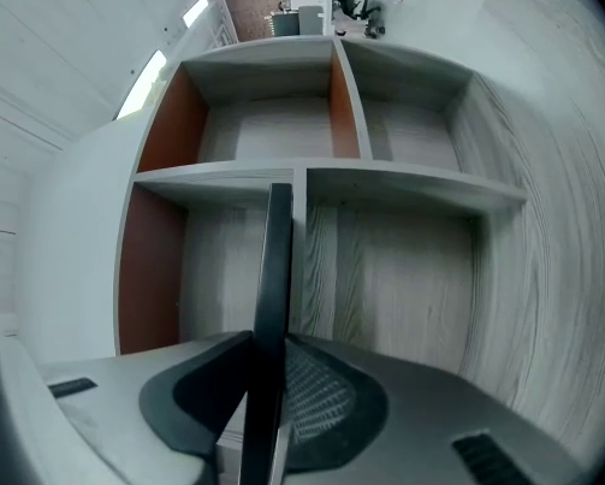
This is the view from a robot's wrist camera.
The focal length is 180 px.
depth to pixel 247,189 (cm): 21
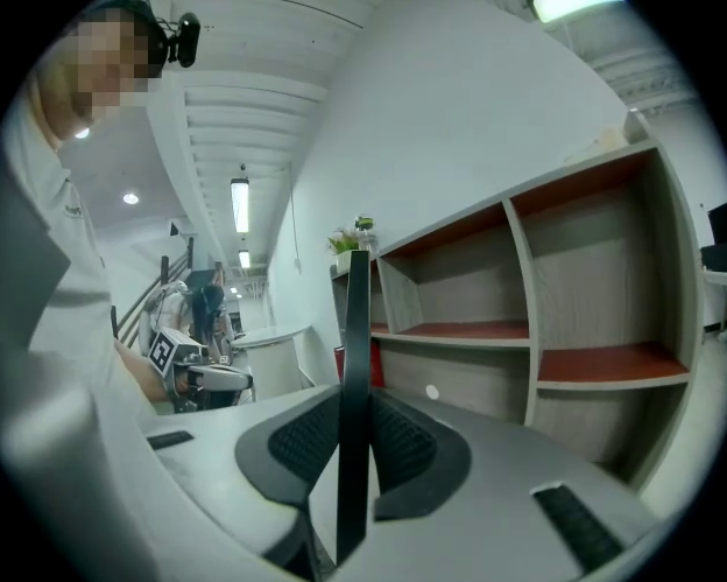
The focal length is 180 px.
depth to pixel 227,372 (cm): 22
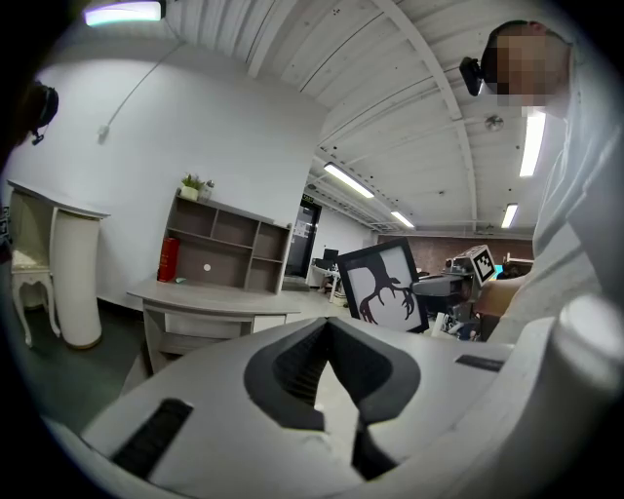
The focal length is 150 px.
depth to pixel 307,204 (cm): 411
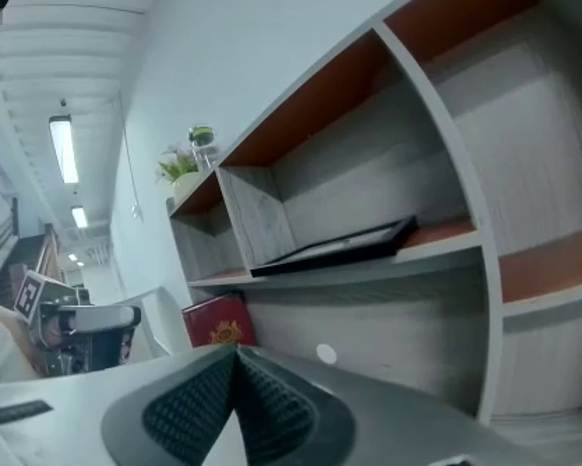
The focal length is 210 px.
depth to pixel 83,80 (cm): 92
